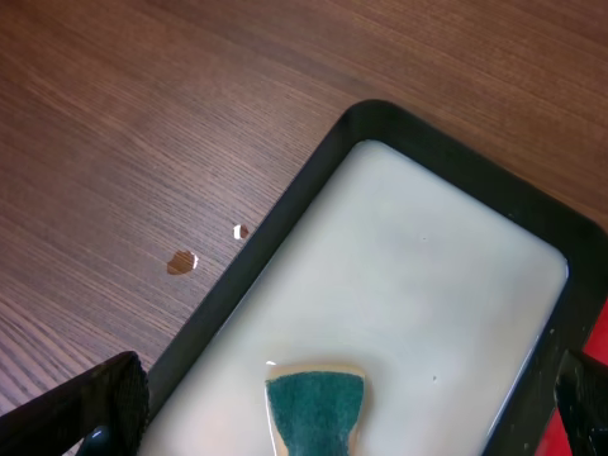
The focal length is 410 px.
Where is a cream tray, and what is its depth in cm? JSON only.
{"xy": [454, 146], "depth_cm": 25.6}
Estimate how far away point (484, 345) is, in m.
0.257
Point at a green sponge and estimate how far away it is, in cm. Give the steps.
Location: (317, 408)
Edges: (267, 409), (361, 409)
Size in pixels = 361 − 267 = 94 px
True size ≈ 5.5 cm
Distance from the camera = focal length × true size ÷ size in pixels = 410 × 5.5 ÷ 94 = 24.0 cm
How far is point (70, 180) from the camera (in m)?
0.282
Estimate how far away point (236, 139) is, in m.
0.295
